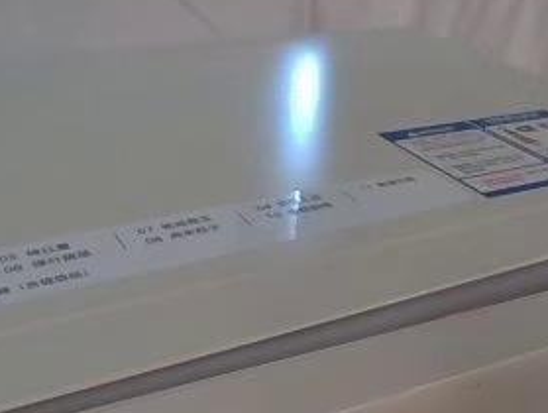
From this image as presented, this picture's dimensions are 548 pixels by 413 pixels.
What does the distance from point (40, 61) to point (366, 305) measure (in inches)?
10.11

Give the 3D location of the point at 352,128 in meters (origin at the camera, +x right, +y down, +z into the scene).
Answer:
(0.032, -0.031, 0.314)

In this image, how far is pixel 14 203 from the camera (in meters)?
0.24

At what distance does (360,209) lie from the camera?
24.4 centimetres

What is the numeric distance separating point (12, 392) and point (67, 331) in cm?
2.0

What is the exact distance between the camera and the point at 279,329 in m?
0.18

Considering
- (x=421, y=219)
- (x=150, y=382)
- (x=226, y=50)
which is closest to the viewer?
(x=150, y=382)

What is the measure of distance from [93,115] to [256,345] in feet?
0.55

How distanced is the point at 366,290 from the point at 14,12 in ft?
1.06

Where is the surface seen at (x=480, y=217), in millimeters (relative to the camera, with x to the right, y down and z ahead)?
(65, 4, 243)

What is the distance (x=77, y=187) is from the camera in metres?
0.25

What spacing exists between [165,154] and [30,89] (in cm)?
10.0

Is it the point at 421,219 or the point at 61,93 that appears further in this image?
the point at 61,93

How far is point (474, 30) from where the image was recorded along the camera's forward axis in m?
0.61

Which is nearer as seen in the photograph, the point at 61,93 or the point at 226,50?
the point at 61,93

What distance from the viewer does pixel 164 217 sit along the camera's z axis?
0.23m

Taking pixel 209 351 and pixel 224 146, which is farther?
pixel 224 146

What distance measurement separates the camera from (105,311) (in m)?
0.19

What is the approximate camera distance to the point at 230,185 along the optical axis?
25.7cm

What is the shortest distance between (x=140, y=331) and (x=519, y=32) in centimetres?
53.1

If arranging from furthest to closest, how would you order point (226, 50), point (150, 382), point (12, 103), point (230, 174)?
1. point (226, 50)
2. point (12, 103)
3. point (230, 174)
4. point (150, 382)

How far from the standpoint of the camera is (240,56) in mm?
415

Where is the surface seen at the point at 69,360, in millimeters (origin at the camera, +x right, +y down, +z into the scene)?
(-46, 35, 175)
